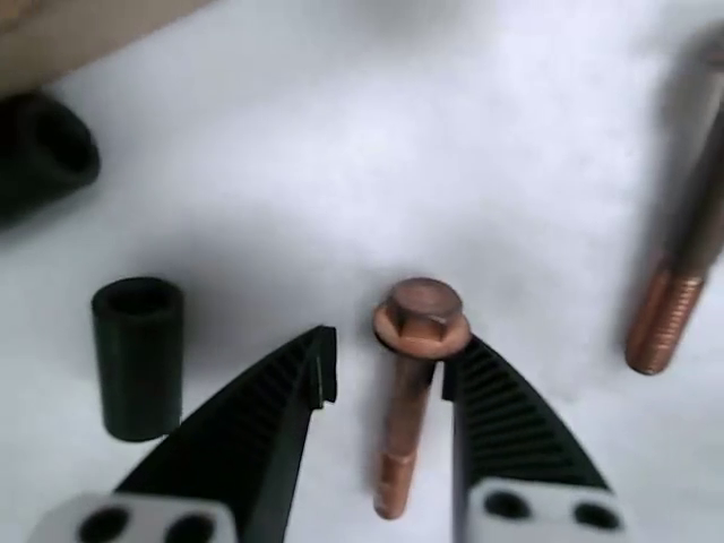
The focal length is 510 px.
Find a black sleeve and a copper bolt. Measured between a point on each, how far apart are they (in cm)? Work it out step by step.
Black sleeve: at (139, 355), depth ≈ 10.7 cm
Copper bolt: at (410, 385), depth ≈ 11.5 cm
Gap across the image ≈ 5.8 cm
Depth gap = 11.5 - 10.7 = 0.8 cm
Total distance = √(gap across the image² + depth gap²) = √(5.8² + 0.8²) = 5.9 cm
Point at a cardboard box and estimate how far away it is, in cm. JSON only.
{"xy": [69, 29], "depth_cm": 8.5}
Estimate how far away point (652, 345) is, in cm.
10.9
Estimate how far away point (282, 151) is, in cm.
10.1
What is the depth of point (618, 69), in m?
0.093
